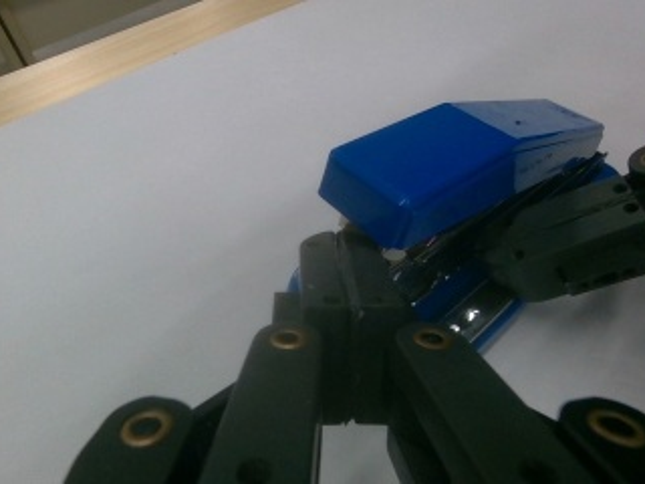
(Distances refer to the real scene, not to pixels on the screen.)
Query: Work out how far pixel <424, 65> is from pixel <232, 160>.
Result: 0.124 meters
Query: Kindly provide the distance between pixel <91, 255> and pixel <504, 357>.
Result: 0.147 meters
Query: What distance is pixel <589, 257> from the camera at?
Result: 0.115 meters
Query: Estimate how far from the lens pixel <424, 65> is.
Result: 0.244 meters
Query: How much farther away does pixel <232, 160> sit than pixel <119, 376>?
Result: 0.063 meters
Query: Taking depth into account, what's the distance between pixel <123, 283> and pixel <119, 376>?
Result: 0.035 meters
